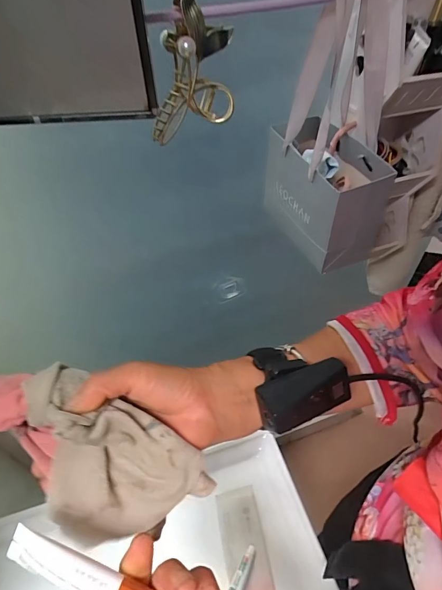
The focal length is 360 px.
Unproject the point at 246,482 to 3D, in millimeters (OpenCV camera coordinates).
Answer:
(38, 270, 515)

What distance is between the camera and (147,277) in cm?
61.6

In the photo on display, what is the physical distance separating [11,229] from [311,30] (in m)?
0.44

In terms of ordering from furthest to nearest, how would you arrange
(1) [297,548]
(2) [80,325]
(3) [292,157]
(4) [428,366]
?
1. (2) [80,325]
2. (1) [297,548]
3. (3) [292,157]
4. (4) [428,366]

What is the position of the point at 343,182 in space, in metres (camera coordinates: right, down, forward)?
(0.149, -0.137, 0.439)

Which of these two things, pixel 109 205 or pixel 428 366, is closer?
pixel 428 366

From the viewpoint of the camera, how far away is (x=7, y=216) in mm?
500

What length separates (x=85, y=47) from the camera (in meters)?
0.29

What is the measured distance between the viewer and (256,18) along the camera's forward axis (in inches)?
11.22

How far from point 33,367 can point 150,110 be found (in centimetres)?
50.9

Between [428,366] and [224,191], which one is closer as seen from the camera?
[428,366]

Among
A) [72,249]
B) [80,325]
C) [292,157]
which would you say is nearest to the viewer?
[292,157]

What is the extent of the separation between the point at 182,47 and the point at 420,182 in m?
0.35

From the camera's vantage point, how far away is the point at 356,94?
39.9 centimetres

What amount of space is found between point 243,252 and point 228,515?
393mm

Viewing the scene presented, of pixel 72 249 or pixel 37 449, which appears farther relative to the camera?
pixel 72 249

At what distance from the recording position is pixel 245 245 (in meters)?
0.60

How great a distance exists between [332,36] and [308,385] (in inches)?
11.99

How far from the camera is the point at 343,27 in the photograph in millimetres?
315

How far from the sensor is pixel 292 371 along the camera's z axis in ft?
0.88

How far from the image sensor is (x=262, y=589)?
16.93 inches

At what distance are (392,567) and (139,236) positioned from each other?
492 mm

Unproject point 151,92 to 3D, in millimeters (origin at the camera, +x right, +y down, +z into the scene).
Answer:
(-48, -140, 254)
